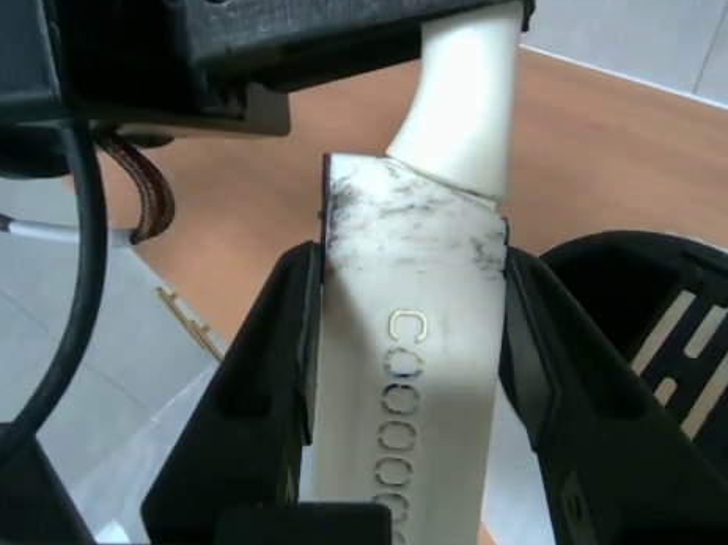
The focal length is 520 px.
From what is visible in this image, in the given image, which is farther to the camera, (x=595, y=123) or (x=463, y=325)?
(x=595, y=123)

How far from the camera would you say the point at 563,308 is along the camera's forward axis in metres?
0.102

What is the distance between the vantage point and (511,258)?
0.119 m

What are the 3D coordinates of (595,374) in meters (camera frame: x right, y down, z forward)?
(0.041, 0.018, 0.089)

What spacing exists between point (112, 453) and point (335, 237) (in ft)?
4.693

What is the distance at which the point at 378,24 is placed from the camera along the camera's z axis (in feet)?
0.381

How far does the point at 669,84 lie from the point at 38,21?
720 mm

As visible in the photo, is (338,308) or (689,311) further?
(689,311)

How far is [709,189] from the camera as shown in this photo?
53.1cm

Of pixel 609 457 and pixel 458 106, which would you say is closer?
pixel 609 457

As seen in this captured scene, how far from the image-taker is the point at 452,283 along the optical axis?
121 millimetres

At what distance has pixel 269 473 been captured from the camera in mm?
72

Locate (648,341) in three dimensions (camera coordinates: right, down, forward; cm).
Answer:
(12.9, 3.1, 22.9)

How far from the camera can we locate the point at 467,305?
0.121 m

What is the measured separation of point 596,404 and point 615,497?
2.2cm

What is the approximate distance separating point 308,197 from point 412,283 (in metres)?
0.536

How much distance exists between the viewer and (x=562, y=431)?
0.273ft
